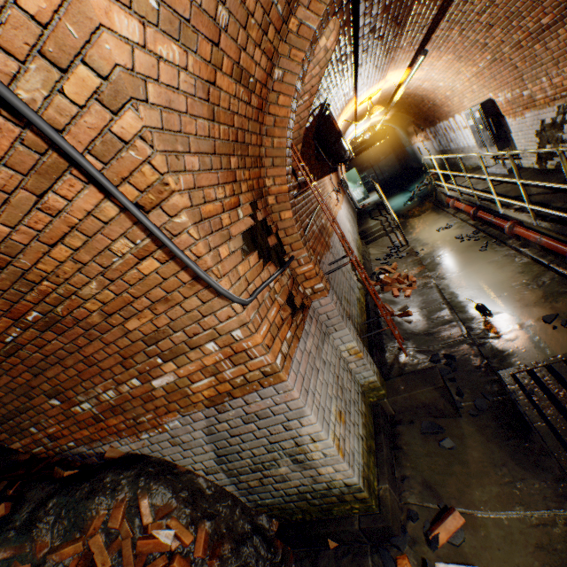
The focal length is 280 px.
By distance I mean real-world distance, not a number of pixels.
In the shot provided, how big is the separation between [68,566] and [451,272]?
7.75 m

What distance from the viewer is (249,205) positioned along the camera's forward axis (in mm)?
2307

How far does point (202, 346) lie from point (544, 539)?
3.07m

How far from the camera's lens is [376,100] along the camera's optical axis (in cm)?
980

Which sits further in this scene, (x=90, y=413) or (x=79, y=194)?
(x=90, y=413)

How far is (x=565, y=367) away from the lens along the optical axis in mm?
3385

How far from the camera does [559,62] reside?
15.0 feet

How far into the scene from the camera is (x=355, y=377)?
3.54 metres

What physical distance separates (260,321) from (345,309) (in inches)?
105

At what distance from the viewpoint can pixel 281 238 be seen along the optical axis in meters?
3.10

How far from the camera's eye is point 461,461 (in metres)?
2.96

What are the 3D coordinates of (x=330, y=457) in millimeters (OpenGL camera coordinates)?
(398, -1462, -2381)

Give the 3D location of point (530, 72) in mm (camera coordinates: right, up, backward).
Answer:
(4586, 3927, -5270)

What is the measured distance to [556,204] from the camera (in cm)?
478

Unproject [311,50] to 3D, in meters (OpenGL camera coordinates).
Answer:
(0.25, 2.06, -2.50)

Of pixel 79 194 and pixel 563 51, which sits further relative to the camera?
pixel 563 51

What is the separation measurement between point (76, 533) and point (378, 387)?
332 centimetres

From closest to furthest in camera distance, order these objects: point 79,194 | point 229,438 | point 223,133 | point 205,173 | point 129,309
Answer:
point 79,194 < point 205,173 < point 223,133 < point 129,309 < point 229,438

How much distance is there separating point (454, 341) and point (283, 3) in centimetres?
479

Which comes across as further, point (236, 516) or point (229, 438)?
point (236, 516)

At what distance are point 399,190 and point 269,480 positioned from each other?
847 inches

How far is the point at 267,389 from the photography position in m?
2.22

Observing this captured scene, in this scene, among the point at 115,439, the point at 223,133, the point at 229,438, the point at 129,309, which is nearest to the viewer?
the point at 223,133
